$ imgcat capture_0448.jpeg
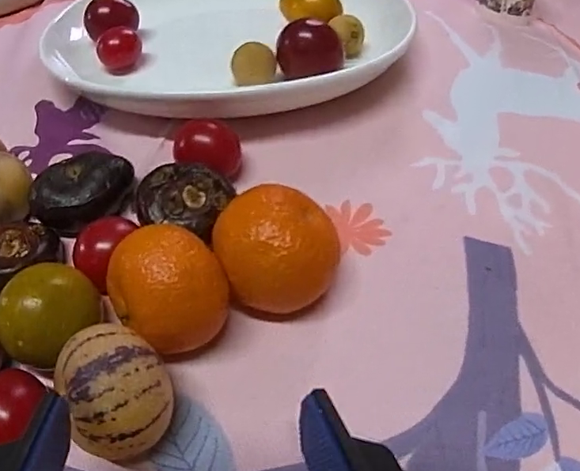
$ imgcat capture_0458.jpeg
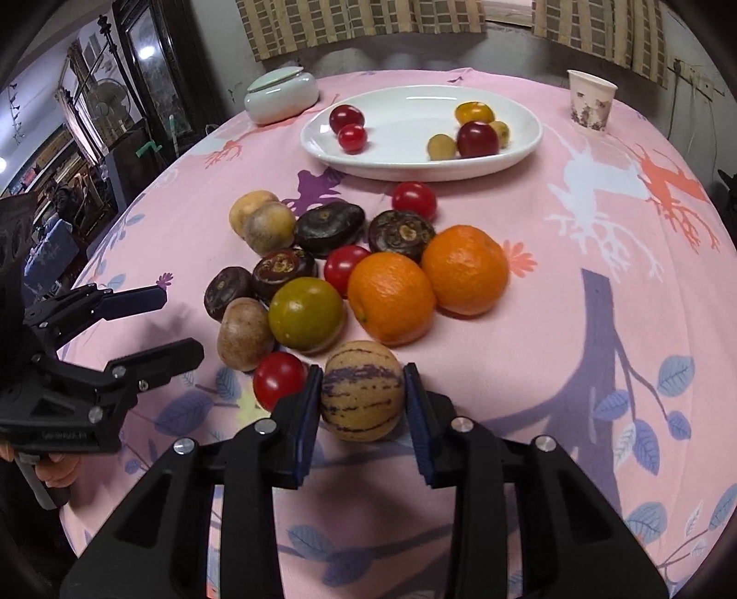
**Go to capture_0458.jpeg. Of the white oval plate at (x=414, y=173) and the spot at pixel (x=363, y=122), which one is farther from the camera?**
spot at pixel (x=363, y=122)

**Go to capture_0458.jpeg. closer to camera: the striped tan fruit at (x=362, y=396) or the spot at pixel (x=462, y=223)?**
striped tan fruit at (x=362, y=396)

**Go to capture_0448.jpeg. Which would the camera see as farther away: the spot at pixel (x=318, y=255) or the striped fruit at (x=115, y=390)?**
spot at pixel (x=318, y=255)

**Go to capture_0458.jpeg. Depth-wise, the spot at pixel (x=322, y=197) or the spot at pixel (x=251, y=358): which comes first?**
spot at pixel (x=251, y=358)

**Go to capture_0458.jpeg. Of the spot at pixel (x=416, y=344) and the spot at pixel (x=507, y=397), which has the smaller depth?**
spot at pixel (x=507, y=397)

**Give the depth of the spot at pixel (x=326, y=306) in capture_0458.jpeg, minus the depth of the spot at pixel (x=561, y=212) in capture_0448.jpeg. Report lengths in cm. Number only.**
-8.5

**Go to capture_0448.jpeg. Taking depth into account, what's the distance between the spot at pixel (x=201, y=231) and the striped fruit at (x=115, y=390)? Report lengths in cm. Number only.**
8.4

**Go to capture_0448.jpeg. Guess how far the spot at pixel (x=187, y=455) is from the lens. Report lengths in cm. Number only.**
14.5

